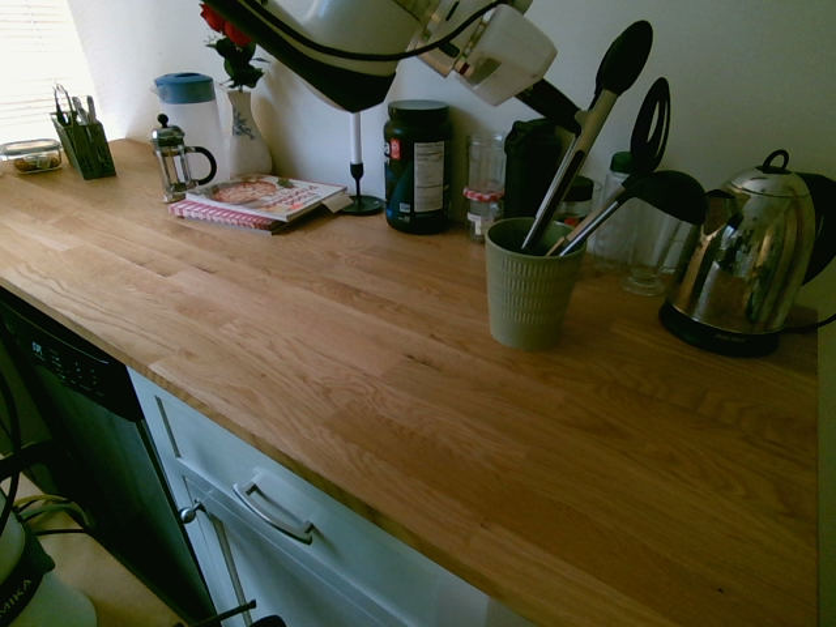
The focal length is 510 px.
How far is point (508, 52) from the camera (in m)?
0.497
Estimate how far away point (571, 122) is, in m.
0.602
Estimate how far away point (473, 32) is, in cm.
50.2
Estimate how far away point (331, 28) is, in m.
0.463
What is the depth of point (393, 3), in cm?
45.5
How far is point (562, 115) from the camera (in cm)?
59.7
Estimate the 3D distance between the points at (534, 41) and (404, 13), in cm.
12.9
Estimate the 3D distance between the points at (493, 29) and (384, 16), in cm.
10.9
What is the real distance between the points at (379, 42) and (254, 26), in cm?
11.3
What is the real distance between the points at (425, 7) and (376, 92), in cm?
8.7
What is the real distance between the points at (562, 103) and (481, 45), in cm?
14.1
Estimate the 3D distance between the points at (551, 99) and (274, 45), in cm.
31.5
